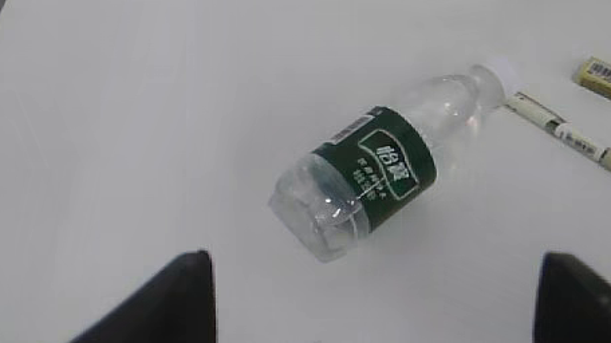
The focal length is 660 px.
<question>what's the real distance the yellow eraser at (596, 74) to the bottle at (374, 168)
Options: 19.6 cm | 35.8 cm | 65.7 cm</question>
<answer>19.6 cm</answer>
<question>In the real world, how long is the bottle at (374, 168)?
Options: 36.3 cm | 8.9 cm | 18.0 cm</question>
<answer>18.0 cm</answer>
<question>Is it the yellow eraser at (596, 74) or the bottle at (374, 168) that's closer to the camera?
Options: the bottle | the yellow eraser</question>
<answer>the bottle</answer>
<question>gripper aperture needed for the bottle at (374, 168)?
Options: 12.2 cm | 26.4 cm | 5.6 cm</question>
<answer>5.6 cm</answer>
